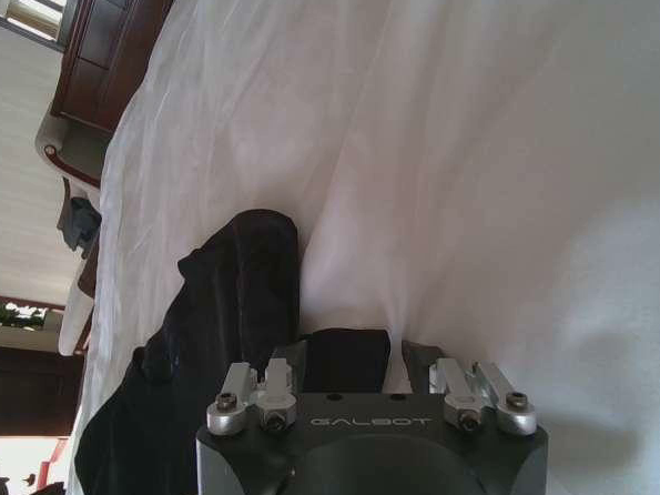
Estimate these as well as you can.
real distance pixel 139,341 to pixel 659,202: 56 centimeters
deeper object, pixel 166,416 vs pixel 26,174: pixel 26,174
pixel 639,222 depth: 13 centimeters
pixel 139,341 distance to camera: 55 centimeters
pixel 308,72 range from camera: 36 centimeters
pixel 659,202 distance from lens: 12 centimeters
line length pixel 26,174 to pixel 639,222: 400 centimeters
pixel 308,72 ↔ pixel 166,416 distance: 35 centimeters
